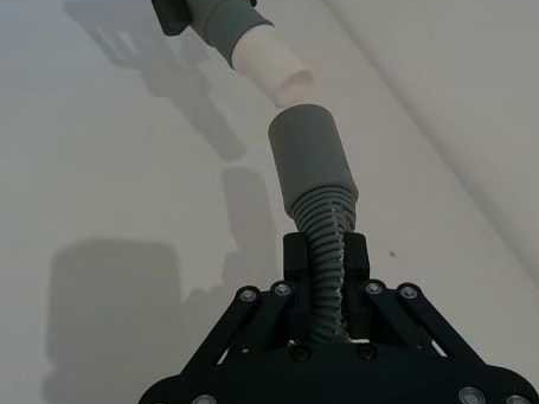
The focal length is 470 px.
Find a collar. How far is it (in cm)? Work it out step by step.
Pixel: (306, 151)
Endpoints: (276, 165), (344, 150)
Size in pixels = √((344 − 276)² + (165 − 150)²) = 70 px
Real size ≈ 2.8 cm
Depth = focal length × real size ÷ size in pixels = 470 × 2.8 ÷ 70 = 18.8 cm
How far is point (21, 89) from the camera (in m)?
0.280
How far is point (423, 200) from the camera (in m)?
0.438
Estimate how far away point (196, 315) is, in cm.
25.2
